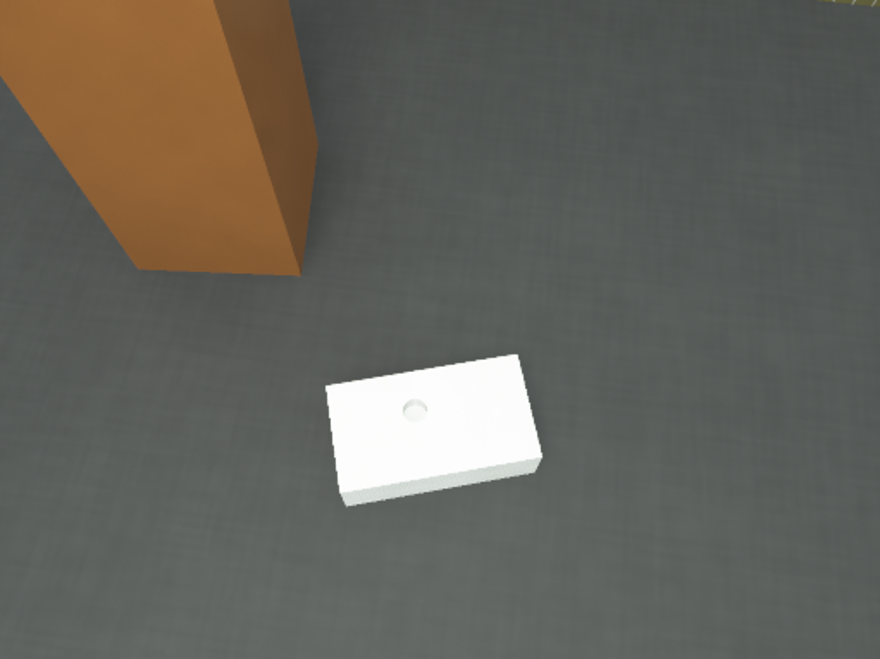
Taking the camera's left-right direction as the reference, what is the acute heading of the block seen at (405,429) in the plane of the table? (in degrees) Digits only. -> 10
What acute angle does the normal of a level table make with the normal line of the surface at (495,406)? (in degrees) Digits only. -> 0
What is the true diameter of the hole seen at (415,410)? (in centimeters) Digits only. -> 1.2
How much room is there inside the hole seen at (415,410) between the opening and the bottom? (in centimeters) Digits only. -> 1.0
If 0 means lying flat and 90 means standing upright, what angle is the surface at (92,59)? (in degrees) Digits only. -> 90
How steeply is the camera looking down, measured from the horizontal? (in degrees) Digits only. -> 66
